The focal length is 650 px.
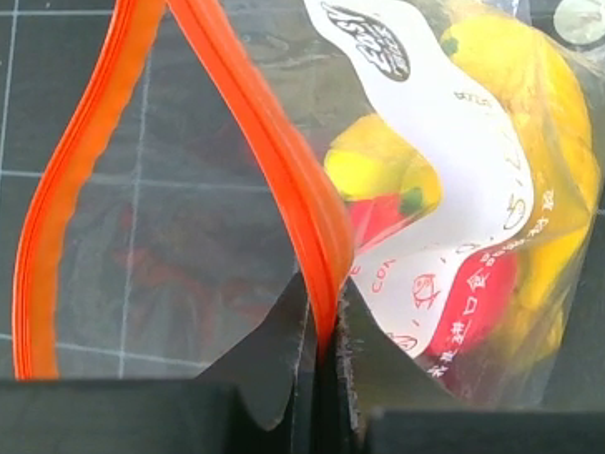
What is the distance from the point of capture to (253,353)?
0.320 feet

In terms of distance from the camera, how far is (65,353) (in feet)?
1.394

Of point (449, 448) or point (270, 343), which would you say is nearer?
point (449, 448)

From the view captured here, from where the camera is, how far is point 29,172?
0.436 meters

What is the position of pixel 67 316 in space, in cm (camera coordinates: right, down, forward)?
(-15.0, 5.7, 42.4)

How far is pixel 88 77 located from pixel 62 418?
42.4 centimetres

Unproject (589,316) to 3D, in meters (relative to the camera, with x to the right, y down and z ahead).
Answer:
(0.151, 0.047, 0.336)

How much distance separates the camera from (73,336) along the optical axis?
1.388ft

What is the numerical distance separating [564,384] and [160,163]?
10.47 inches

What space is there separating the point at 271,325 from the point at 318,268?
15mm

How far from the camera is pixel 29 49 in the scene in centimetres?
43.9

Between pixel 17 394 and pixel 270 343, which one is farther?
pixel 270 343

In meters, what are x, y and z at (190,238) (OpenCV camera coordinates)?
(-0.068, 0.007, 0.399)

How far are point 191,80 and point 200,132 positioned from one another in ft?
0.108

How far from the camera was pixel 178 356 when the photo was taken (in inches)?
15.79

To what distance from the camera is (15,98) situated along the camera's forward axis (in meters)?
0.441

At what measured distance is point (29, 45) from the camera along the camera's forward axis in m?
0.439

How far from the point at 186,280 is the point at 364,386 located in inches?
12.71

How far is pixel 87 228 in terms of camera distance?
41.9 cm
